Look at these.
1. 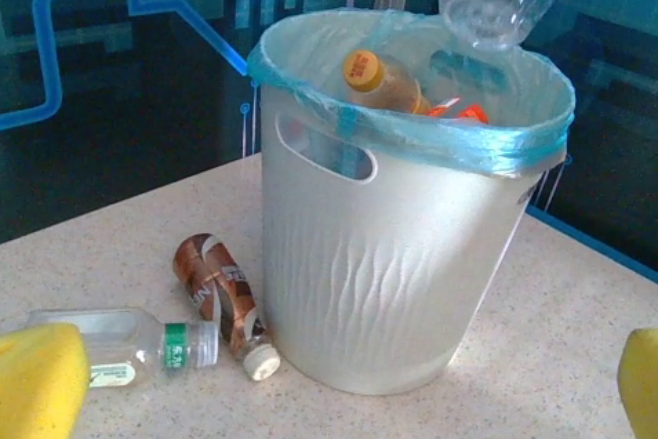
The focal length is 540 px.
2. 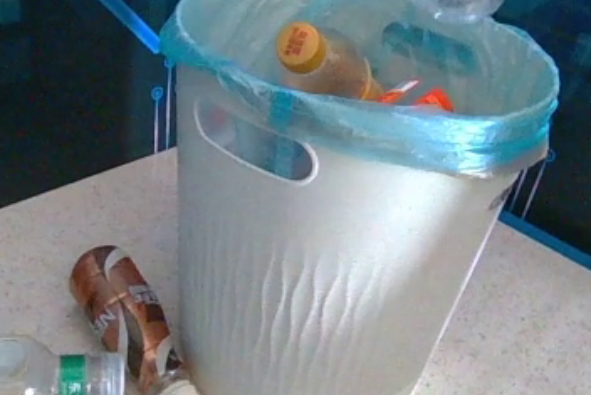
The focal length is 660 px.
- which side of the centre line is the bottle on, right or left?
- Left.
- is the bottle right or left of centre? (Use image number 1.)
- Left.
